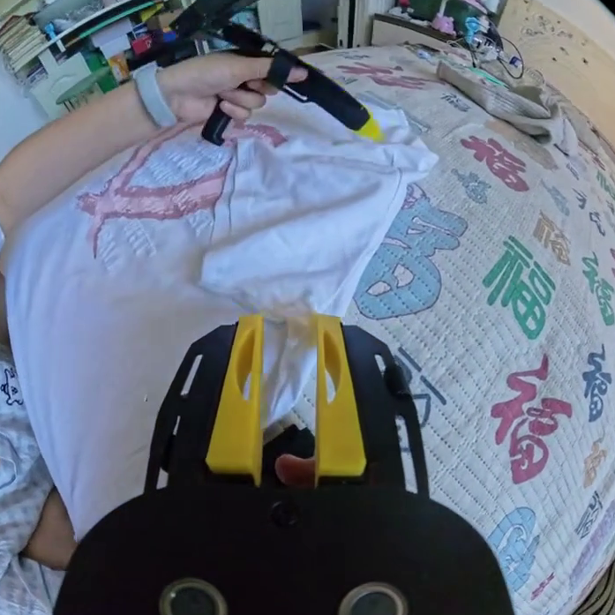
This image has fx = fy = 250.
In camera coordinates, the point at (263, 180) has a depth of 237 millimetres.
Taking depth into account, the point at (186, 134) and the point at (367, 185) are 270 millimetres apart.
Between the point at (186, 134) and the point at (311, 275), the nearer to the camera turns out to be the point at (311, 275).
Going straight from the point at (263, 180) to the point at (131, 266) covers 160 millimetres.
